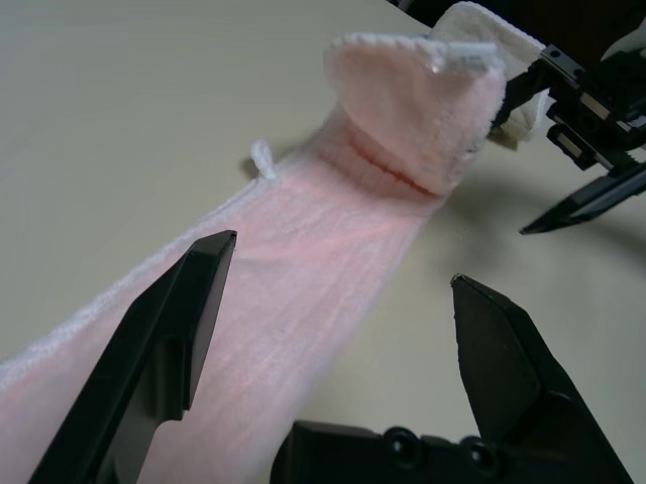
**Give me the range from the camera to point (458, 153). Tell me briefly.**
Somewhere near 275 mm.

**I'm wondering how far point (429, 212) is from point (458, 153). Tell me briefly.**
Close to 67 mm.

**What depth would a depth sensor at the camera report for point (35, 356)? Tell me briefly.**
Approximately 188 mm.

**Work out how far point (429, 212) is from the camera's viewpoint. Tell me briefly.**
Approximately 331 mm.

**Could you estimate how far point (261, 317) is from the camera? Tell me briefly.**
Somewhere near 232 mm.

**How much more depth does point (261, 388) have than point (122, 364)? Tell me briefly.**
by 137 mm

